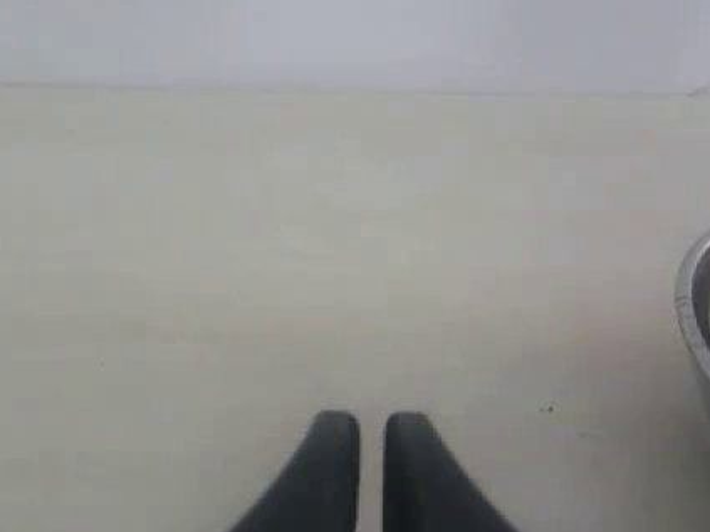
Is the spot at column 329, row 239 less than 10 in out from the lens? no
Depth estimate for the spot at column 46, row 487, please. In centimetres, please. 33.6 cm
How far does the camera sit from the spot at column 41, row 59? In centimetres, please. 67.7 cm
